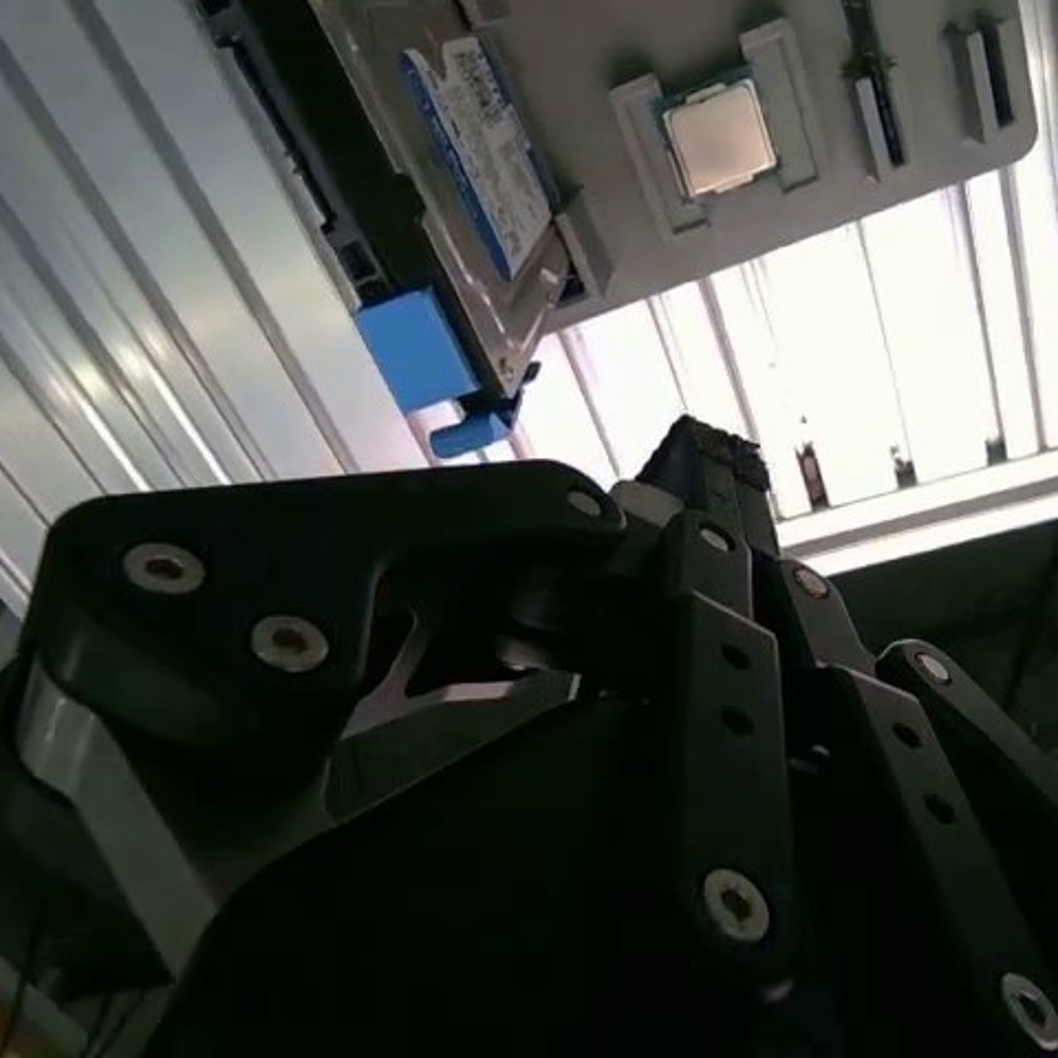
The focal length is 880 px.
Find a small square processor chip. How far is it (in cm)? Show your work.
Position in the image: (719, 137)
Edge pixels: (705, 91), (735, 187)
Size in the image = sqrt((735 - 705)**2 + (187 - 91)**2) = 101 px
Actual size ~ 3.3 cm
Depth = focal length * actual size / size in the image = 880 * 3.3 / 101 = 28.8 cm
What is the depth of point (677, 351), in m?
0.365
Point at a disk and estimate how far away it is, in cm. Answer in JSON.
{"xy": [481, 131], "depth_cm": 25.0}
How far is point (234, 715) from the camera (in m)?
0.068
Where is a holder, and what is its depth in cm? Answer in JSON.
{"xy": [869, 115], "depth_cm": 28.8}
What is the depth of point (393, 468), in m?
0.402
